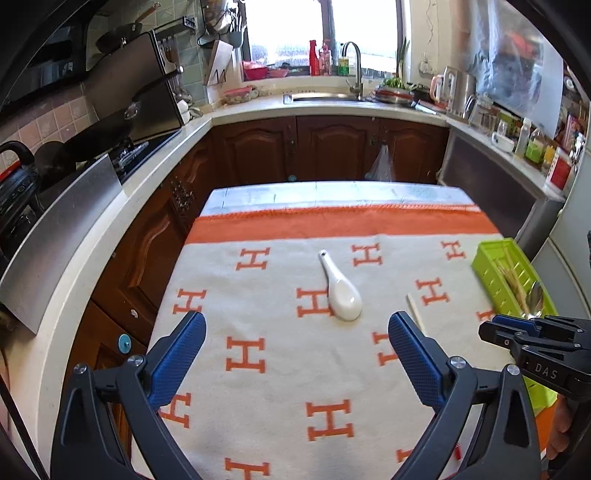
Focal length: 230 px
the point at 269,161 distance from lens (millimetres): 938
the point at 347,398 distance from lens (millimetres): 198
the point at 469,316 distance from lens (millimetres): 244
